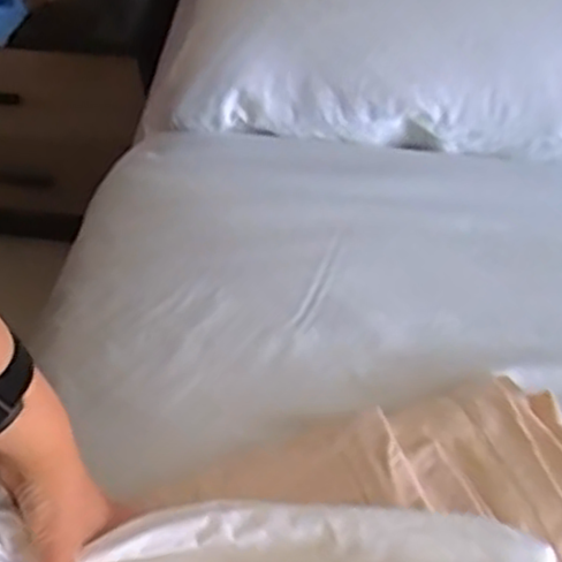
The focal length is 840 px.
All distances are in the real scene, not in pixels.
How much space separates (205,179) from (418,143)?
23.1cm

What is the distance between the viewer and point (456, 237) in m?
0.84

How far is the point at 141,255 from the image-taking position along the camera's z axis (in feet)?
2.90

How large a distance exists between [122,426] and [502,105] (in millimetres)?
505

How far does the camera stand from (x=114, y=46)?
1205 mm

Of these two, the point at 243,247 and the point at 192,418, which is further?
the point at 243,247

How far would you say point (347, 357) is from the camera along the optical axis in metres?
0.76

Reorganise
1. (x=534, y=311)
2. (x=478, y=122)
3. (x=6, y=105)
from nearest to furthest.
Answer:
(x=534, y=311), (x=478, y=122), (x=6, y=105)

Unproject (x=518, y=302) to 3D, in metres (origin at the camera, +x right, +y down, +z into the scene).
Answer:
(0.222, 0.021, 0.799)

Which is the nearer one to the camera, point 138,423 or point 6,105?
point 138,423

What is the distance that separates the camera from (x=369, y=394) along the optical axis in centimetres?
72.3

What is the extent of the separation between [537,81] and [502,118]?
47mm

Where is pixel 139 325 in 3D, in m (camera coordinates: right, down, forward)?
(-0.135, 0.043, 0.801)

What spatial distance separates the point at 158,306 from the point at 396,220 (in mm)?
252

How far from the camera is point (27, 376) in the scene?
50.3 cm

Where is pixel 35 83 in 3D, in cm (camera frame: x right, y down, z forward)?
(-37.3, -29.7, 129.0)

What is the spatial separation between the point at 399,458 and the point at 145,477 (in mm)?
202

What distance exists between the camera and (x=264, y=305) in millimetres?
819

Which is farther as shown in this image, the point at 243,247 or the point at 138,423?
the point at 243,247

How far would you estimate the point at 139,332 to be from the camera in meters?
0.80

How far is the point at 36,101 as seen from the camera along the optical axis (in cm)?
131.5

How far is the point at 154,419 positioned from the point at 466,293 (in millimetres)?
315

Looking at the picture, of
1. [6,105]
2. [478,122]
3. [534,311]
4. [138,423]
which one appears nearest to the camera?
[138,423]
